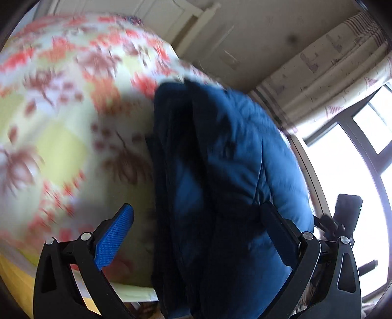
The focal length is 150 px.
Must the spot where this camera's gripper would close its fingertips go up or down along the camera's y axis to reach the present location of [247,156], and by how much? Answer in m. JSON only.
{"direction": "up", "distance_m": 0.039}

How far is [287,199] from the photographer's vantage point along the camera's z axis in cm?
10.5

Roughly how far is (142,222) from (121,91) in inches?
7.35

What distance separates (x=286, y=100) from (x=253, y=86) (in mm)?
472

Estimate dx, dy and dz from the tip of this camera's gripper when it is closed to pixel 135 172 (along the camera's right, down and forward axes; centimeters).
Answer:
(-7.0, -2.3, 3.1)

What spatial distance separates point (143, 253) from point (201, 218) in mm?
72

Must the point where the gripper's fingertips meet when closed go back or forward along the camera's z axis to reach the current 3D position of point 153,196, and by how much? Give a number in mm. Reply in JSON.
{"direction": "forward", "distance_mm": 31}

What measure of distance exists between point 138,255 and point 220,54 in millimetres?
1343

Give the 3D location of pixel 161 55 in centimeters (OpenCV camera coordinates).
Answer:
(-10.5, -31.2, 35.6)

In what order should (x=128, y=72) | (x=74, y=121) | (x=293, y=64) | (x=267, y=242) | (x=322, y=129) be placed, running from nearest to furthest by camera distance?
(x=267, y=242) → (x=74, y=121) → (x=128, y=72) → (x=293, y=64) → (x=322, y=129)

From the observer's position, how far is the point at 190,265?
9.3cm

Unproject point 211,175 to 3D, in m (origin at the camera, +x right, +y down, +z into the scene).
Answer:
(0.011, 0.010, 0.112)

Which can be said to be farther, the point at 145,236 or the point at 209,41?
the point at 209,41

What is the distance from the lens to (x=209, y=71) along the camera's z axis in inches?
44.67

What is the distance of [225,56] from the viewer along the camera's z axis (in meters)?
1.020

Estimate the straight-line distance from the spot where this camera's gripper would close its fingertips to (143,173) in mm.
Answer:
75

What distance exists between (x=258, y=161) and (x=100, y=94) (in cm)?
19.8

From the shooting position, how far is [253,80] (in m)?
1.191

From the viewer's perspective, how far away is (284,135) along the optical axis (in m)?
0.778

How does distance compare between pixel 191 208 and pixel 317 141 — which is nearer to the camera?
pixel 191 208

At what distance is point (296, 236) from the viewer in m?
0.064

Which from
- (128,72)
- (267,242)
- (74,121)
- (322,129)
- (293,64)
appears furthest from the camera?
(322,129)

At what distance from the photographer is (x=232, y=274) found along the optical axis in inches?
3.16

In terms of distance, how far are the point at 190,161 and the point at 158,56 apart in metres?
0.380

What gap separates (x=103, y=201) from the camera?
0.123 m

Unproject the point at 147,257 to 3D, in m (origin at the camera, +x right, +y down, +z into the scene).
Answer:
(-0.049, 0.092, 0.121)

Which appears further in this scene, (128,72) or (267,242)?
(128,72)
